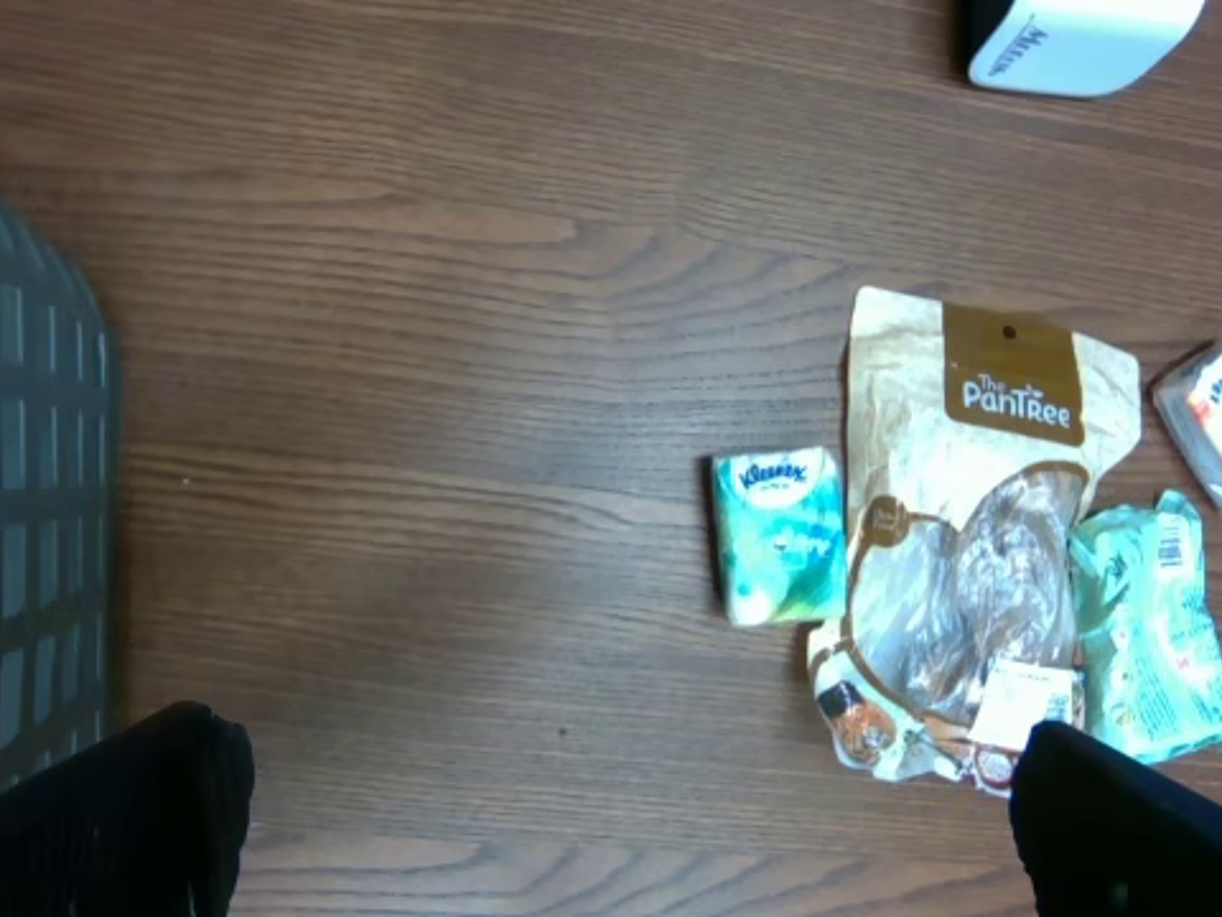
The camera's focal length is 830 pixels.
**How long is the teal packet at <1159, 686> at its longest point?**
approx. 11.9 cm

